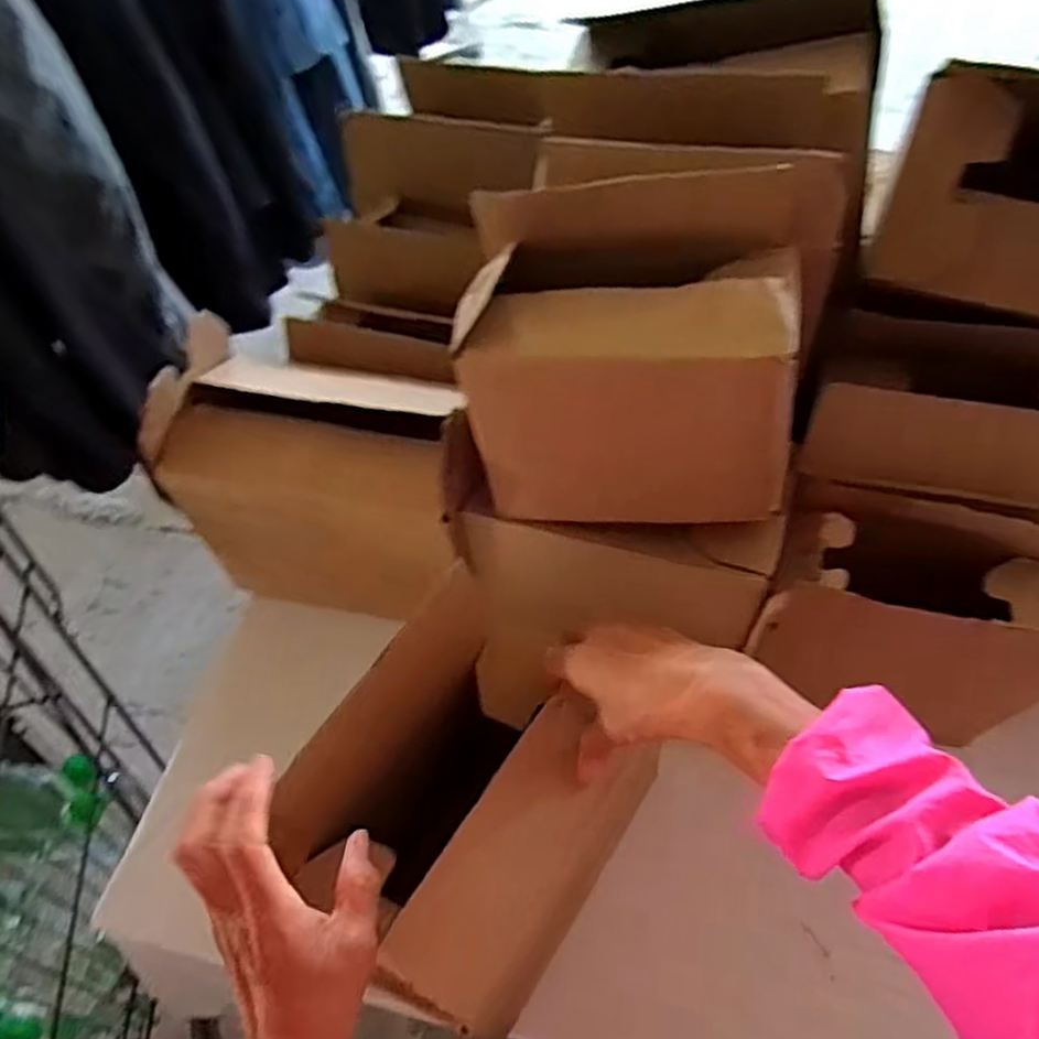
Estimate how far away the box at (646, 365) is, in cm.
50.7
